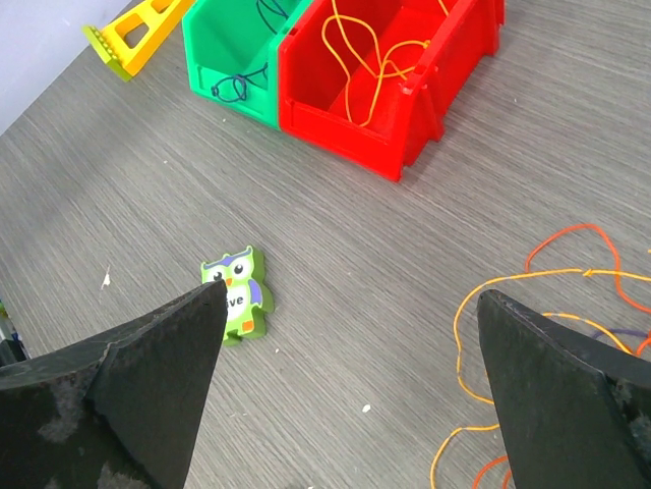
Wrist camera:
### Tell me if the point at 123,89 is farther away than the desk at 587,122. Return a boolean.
true

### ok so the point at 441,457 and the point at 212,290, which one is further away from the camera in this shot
the point at 441,457

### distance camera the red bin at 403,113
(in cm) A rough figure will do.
29 centimetres

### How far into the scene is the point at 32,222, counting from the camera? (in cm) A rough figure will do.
50 centimetres

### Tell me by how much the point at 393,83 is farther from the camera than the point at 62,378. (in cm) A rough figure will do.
30 centimetres

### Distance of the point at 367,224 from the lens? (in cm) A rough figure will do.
34 centimetres

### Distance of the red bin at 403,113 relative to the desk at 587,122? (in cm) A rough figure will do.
14 centimetres

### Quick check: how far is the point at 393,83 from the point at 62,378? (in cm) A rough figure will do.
36 centimetres

